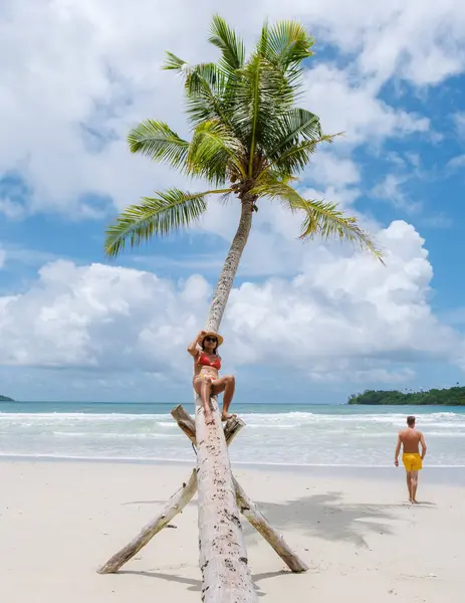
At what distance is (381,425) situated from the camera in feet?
116

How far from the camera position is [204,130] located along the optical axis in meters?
9.74

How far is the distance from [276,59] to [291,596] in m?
9.43

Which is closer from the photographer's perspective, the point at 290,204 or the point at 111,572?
the point at 111,572

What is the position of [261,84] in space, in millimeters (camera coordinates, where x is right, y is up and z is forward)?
(519, 3856, 10492)

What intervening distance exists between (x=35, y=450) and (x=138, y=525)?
41.9ft

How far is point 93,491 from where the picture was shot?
12.0 m

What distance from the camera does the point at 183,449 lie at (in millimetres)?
20953

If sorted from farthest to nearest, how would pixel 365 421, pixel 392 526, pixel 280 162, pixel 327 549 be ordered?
1. pixel 365 421
2. pixel 280 162
3. pixel 392 526
4. pixel 327 549

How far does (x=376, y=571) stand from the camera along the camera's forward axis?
693cm

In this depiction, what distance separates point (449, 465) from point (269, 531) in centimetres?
1192

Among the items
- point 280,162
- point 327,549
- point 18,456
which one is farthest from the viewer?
point 18,456

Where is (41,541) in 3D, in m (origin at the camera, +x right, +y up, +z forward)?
(-2.63, -3.30, 8.11)

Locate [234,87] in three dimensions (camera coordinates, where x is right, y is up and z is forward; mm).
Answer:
(37, 3921, 10820)

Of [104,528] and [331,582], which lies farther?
[104,528]

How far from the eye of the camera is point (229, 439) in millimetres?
6770

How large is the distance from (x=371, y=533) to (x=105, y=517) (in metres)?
4.31

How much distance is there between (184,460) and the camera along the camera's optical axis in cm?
1770

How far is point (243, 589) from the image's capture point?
3688 mm

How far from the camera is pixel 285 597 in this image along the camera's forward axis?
5.94 metres

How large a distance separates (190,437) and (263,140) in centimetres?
615

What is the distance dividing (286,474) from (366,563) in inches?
295

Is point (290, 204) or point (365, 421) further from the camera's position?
point (365, 421)
